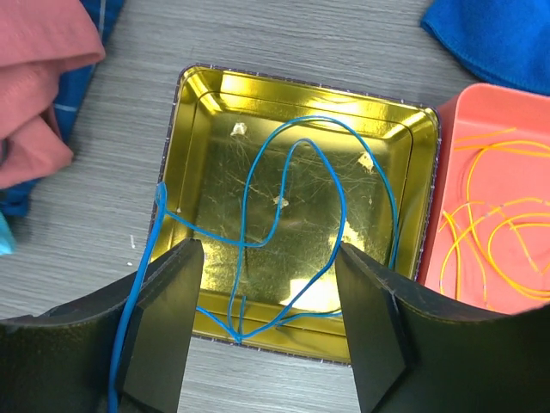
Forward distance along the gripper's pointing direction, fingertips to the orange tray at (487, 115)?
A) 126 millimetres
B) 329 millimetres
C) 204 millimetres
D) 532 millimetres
A)
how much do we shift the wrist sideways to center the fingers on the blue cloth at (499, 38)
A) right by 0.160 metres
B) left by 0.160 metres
A)
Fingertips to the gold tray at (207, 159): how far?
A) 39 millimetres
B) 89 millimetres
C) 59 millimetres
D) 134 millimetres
D)
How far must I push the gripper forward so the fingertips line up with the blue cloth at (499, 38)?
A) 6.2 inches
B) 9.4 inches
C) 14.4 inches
A)
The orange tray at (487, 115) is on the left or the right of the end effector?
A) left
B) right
B)
